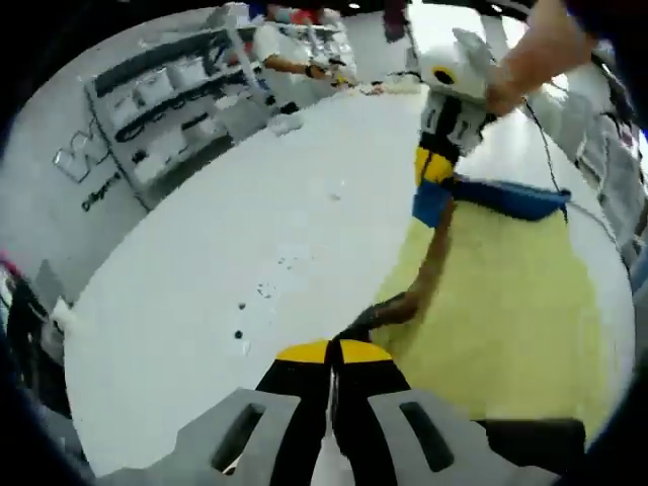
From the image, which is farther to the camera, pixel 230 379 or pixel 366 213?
pixel 366 213

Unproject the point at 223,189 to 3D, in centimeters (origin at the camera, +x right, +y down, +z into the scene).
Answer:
(-23.7, -12.0, 43.6)

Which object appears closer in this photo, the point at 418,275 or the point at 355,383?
the point at 355,383

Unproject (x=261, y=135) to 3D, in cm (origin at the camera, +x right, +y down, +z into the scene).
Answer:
(-25.9, -42.0, 73.8)

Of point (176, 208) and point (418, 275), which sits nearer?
point (418, 275)

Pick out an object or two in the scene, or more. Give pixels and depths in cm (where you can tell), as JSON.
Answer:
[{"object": "garment", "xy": [430, 268], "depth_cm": 19.4}, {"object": "yellow template", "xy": [506, 314], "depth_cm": 14.0}, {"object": "white table", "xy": [253, 233], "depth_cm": 29.4}, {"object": "grey wall", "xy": [97, 167]}]

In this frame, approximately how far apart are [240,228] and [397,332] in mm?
262

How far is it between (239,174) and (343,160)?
0.853 ft

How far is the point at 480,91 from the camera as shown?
0.444ft

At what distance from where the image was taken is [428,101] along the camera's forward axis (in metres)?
0.206

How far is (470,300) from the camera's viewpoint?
6.36 inches

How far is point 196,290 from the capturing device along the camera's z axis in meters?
0.237

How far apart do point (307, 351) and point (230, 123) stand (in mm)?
2090

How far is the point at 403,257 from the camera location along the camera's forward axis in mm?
211

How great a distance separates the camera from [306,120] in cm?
74.2

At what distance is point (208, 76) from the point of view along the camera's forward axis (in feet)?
4.090

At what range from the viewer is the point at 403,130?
0.485m

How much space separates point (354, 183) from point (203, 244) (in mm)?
263
